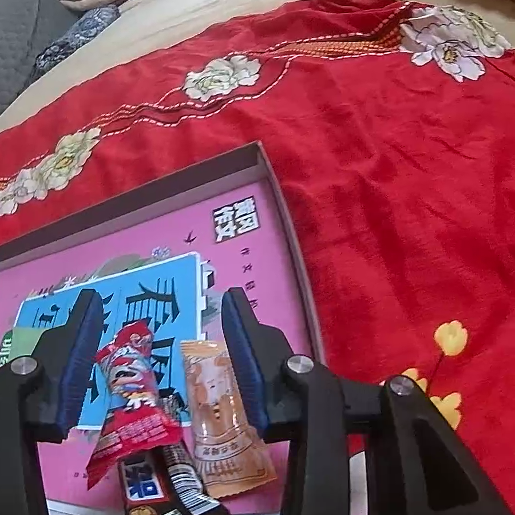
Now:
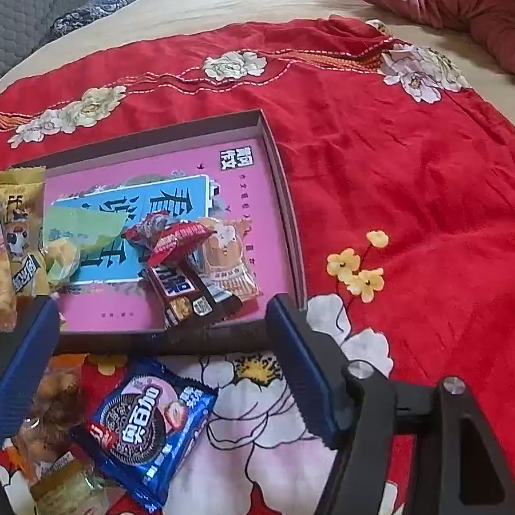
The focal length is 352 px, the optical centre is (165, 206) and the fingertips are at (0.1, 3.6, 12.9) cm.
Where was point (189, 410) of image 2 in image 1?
out of view
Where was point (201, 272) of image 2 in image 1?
[180, 451]
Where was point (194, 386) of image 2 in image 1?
out of view
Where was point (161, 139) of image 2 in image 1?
[134, 204]
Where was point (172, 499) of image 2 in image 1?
out of view
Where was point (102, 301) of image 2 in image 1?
[75, 455]
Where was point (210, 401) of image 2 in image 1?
out of view
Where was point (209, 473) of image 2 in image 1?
out of view
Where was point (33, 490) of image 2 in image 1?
out of view
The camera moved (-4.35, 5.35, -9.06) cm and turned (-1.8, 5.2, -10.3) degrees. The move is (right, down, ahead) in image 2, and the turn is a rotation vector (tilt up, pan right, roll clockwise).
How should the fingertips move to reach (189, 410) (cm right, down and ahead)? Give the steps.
In image 1: out of view, so can't triangulate
Depth ~ 15.6 cm
Right of the camera ~ 1.2 cm
Down from the camera ~ 10.3 cm
From the fingertips = (right, down, depth) - fingertips = (1.2, 10.3, 15.6) - (0.1, 3.6, 12.9) = (1.1, 6.7, 2.7) cm
Would closing now pinch that exact spot? no
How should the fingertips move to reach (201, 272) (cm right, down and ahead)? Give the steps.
In image 1: (180, 451)
Lens distortion: too large to triangulate
Depth ~ 20.2 cm
Right of the camera = (x - centre x) * depth / focal length = (201 - 165) * 20.2 / 352 = 2.1 cm
Down from the camera = (y - centre y) * depth / focal length = (272 - 206) * 20.2 / 352 = 3.8 cm
From the fingertips = (right, down, depth) - fingertips = (2.1, 3.8, 20.2) - (0.1, 3.6, 12.9) = (2.0, 0.2, 7.3) cm
Would closing now pinch that exact spot? no
